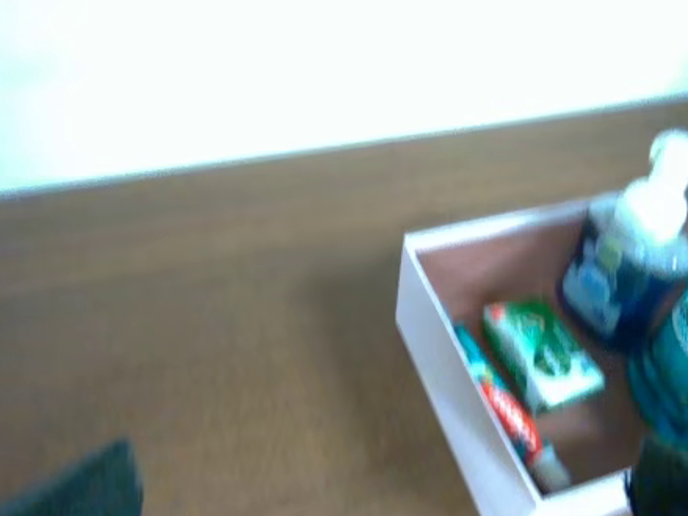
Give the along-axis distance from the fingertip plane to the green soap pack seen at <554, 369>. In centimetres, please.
22.8 centimetres more.
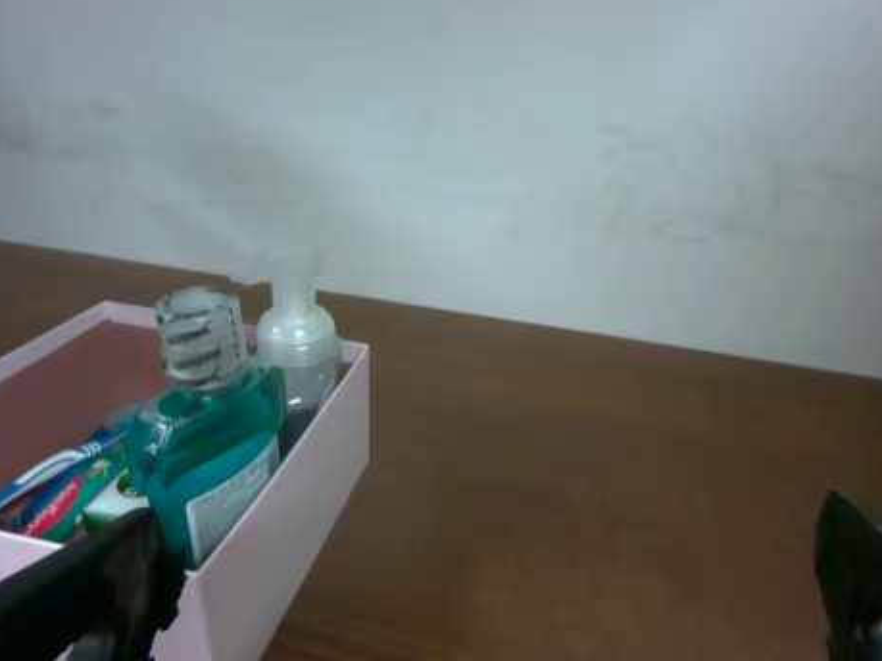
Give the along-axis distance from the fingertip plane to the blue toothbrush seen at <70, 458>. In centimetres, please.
23.8 centimetres more.
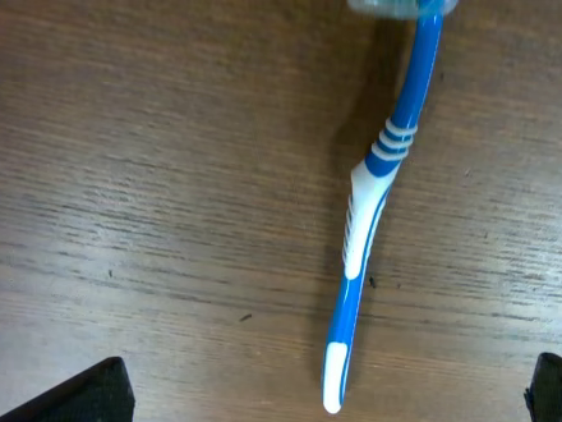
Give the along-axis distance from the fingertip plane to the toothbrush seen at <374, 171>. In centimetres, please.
3.3 centimetres more.
